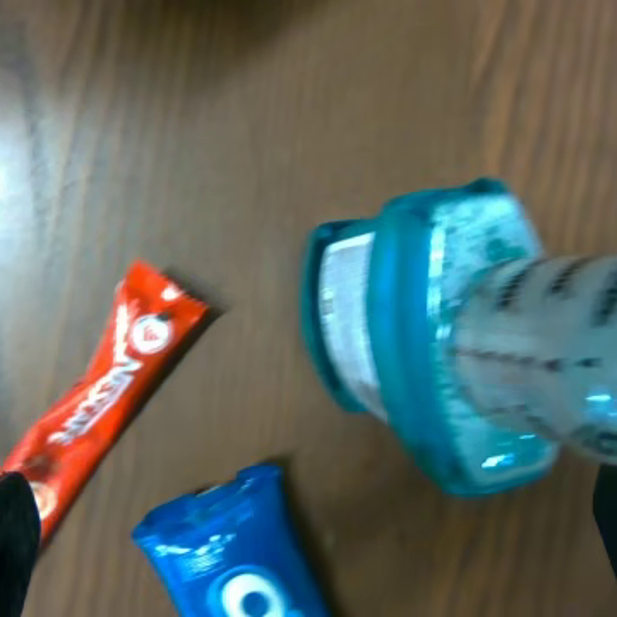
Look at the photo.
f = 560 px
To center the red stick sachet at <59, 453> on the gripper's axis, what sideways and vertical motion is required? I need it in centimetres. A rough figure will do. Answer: left by 9 centimetres, down by 7 centimetres
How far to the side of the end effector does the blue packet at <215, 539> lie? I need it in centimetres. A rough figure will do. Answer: left by 3 centimetres
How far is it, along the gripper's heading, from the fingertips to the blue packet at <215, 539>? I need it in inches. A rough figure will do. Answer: 3 inches
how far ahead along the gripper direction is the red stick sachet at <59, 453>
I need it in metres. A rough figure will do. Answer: 0.10 metres
